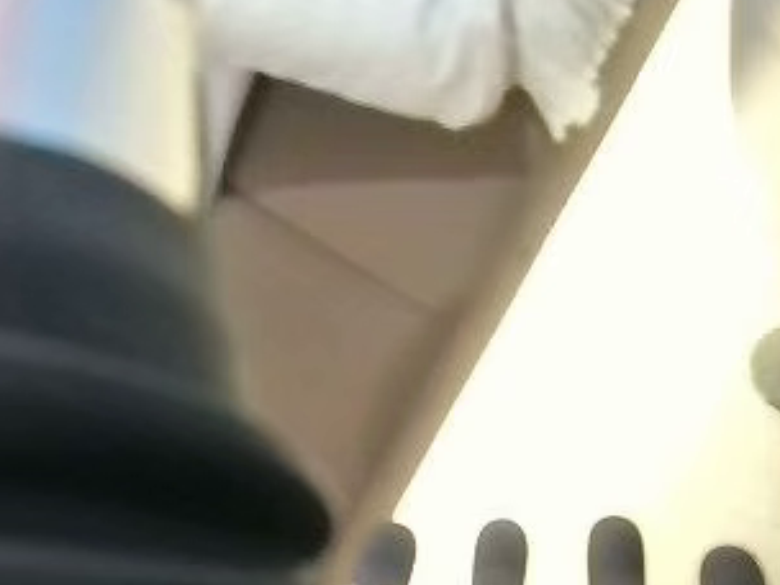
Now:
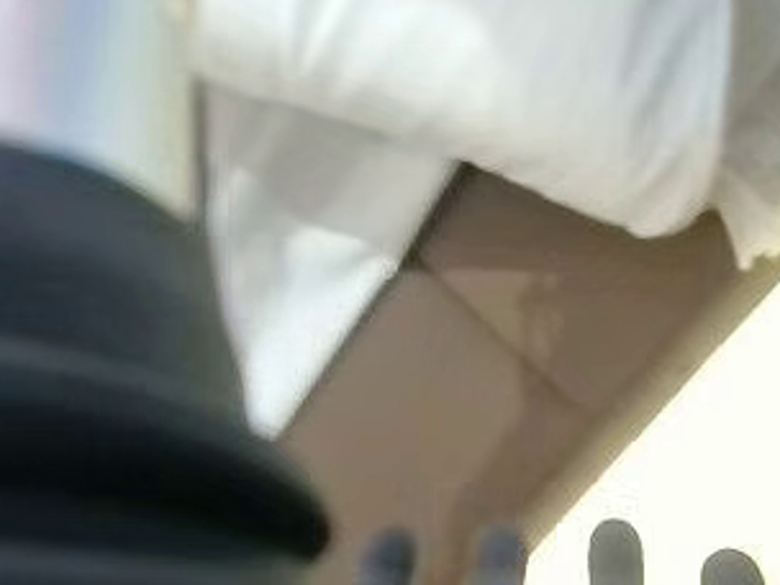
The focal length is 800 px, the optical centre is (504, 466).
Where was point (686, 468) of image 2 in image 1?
[555, 367]
